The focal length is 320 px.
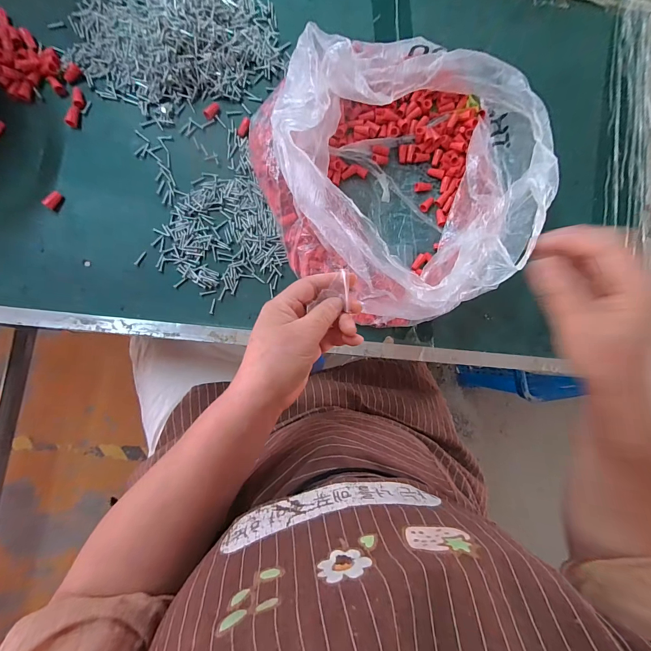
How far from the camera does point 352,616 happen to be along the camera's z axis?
0.484 feet

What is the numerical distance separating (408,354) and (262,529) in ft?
0.950

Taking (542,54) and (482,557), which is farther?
(542,54)

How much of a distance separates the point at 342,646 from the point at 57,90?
61.2cm

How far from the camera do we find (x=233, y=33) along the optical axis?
428 mm

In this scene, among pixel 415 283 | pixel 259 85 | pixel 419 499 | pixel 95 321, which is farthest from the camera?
pixel 259 85

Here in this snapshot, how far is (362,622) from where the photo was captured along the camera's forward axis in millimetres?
145

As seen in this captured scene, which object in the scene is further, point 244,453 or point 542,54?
point 542,54

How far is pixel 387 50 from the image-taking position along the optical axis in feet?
1.381

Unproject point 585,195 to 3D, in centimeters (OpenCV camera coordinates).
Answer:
(39.3, -19.7, 49.0)

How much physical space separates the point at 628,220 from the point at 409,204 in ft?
1.135

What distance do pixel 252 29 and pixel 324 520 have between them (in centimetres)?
58.7

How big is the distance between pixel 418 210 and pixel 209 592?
0.463 meters

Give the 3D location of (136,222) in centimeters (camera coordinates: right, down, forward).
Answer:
(-24.0, -13.1, 41.1)

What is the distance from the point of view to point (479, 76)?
0.410 meters

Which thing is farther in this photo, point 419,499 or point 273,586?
point 419,499

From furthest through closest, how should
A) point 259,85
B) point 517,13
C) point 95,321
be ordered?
point 517,13 > point 259,85 > point 95,321

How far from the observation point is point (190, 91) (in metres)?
0.425

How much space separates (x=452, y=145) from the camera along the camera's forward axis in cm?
46.0

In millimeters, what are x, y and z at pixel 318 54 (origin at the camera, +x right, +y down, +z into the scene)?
(-7, -277, 331)

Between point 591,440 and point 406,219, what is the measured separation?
1.067ft

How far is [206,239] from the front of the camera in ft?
1.376

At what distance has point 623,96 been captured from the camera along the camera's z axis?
1.666 feet
